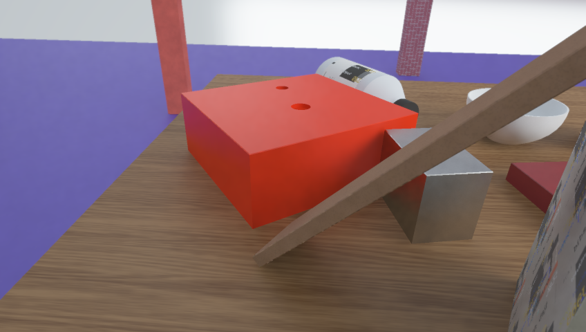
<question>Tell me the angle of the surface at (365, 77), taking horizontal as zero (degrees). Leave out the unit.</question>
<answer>28</answer>
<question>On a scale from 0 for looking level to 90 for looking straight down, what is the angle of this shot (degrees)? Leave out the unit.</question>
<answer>28</answer>
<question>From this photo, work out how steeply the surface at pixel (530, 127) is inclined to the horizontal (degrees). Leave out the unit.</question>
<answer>76</answer>
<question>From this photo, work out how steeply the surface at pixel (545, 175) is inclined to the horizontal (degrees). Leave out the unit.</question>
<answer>0</answer>
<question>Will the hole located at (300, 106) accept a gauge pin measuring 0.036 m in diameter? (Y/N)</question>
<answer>N.</answer>
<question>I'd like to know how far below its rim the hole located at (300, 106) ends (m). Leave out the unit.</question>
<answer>0.004</answer>
